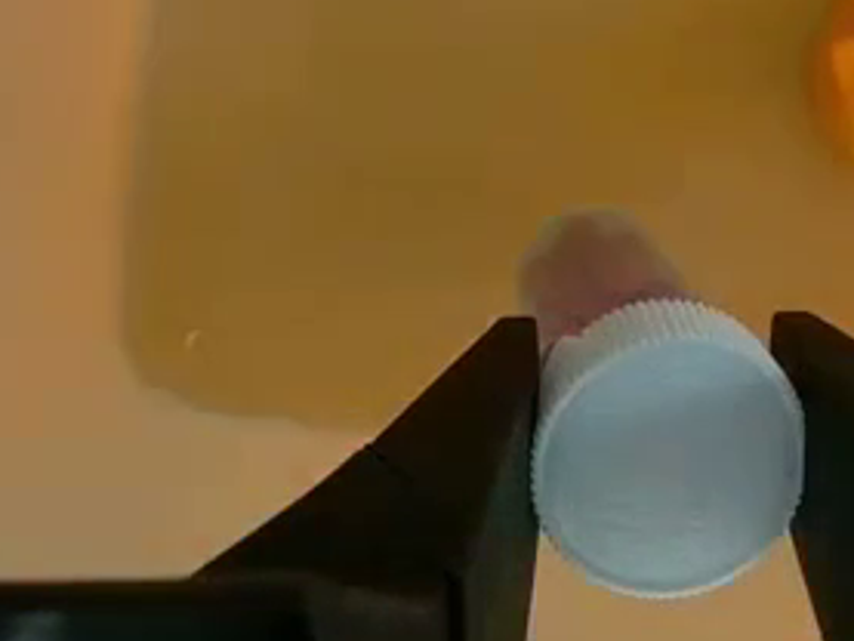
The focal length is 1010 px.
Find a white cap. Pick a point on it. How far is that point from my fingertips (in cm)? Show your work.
Where the fingertips would meet: at (676, 364), depth ≈ 10.9 cm
White cap: at (670, 420), depth ≈ 9.1 cm
Forward = object depth - fingertip depth = 9.1 - 10.9 = -1.8 cm
Right of the fingertips ≈ -0.2 cm
Down from the fingertips ≈ 0.2 cm
Distance = √(forward² + right² + down²) = √((-1.8)² + (-0.2)² + 0.2²) = 1.8 cm
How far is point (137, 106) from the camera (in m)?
0.15
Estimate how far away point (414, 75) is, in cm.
15.3
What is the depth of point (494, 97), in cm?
15.5
